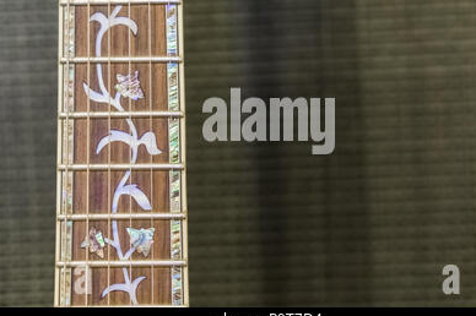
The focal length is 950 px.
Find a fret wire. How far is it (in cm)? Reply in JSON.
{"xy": [122, 263], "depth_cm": 39.5}
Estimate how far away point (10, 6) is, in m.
0.43
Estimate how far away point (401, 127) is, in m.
0.42
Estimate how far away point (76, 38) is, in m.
0.40
